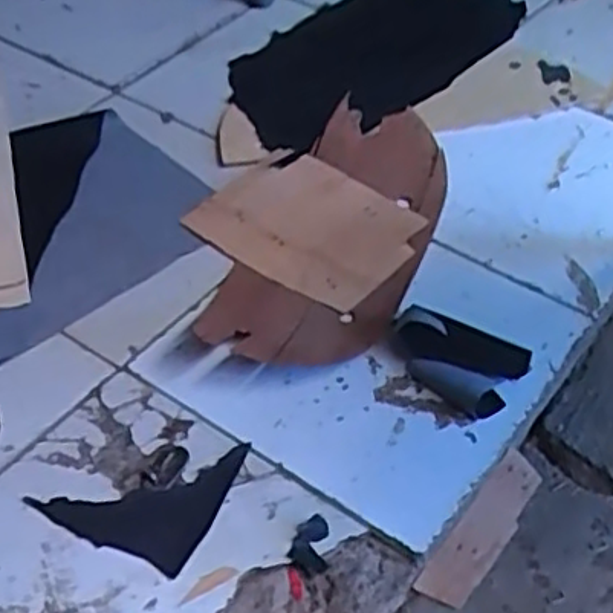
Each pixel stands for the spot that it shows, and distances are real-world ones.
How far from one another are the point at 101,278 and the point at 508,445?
0.393m

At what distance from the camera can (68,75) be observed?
3.441ft

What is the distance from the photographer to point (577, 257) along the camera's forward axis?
2.775ft

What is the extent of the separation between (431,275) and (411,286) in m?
0.031

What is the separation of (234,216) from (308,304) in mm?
145

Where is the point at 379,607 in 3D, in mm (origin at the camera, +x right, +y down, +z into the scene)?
(51, 210, 613)

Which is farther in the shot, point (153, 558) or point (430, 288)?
point (430, 288)

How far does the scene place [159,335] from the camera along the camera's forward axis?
767mm

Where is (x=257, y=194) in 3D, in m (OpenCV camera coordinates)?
(-0.049, -0.112, 0.900)

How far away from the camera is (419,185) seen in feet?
2.963

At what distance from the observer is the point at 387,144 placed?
3.073ft

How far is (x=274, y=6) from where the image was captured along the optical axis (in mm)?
1181

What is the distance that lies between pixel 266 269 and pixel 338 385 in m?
0.138

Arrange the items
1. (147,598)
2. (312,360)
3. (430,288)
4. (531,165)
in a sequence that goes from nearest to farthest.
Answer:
(147,598) < (312,360) < (430,288) < (531,165)

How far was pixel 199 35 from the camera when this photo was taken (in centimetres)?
112.7

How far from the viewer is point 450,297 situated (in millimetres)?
803

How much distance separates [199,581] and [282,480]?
0.336 ft

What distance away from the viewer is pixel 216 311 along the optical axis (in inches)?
30.71

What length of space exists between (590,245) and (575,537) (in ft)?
1.045

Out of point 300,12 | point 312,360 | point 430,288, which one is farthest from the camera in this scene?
point 300,12

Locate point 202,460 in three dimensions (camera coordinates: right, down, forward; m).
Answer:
(-0.080, 0.119, 0.680)

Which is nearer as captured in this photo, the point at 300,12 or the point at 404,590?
the point at 404,590

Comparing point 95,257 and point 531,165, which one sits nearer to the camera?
point 95,257
